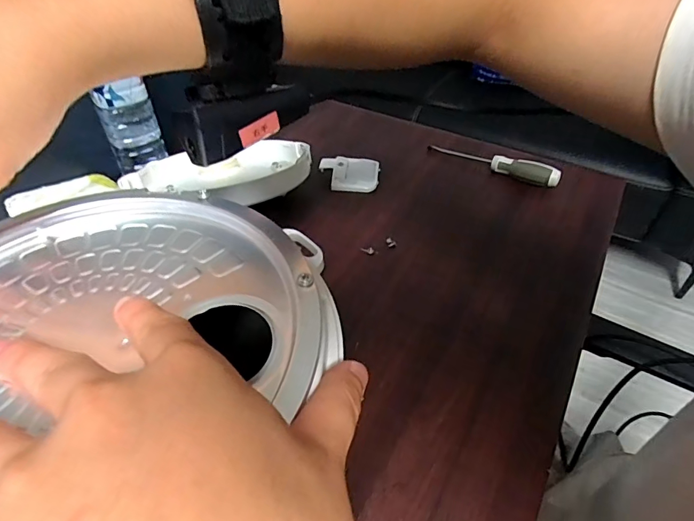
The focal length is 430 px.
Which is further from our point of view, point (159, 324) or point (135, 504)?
point (159, 324)

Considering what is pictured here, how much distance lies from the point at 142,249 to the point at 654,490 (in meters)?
0.339

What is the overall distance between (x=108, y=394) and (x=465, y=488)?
281 mm

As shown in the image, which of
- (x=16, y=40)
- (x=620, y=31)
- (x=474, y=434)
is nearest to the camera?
(x=16, y=40)

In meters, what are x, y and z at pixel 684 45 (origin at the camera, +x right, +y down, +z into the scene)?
(0.153, -0.098, 0.193)

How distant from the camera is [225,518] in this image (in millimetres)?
78

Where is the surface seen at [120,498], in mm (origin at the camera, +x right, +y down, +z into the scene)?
(-43, 46, 82)

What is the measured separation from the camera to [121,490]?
0.083m

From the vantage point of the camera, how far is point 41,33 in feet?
0.488

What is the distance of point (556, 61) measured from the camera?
0.221 m

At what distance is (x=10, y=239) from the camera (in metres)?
0.210

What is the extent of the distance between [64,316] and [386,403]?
9.78 inches

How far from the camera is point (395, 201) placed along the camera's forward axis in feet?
1.812

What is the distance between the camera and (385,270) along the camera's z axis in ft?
1.531

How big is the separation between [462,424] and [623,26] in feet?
0.928

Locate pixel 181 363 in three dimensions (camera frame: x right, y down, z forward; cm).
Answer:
(-4.4, 2.7, 11.2)

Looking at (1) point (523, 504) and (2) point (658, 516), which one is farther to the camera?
(1) point (523, 504)

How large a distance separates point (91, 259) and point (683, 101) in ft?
0.950

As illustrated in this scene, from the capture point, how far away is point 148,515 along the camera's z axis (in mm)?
78

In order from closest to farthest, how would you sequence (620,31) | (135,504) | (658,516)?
1. (135,504)
2. (620,31)
3. (658,516)

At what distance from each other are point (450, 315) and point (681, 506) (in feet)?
0.741

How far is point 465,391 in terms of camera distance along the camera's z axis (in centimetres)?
36.4
